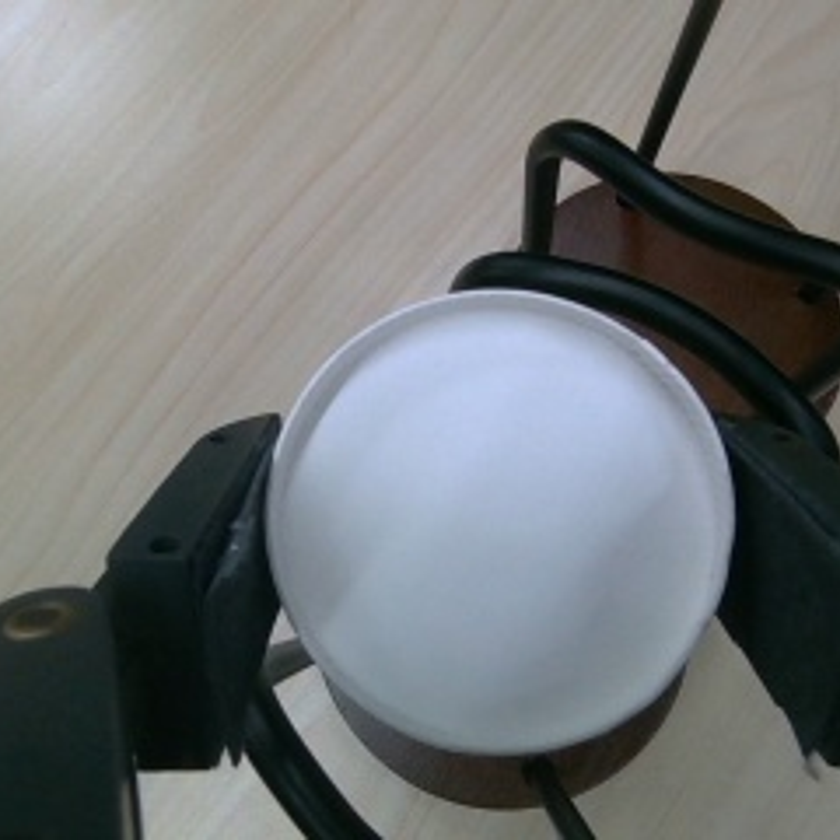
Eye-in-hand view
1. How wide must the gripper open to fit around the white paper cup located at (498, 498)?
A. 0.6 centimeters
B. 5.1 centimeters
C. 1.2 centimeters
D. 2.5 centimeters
B
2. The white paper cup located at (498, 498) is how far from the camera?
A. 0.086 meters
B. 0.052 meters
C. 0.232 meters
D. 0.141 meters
A
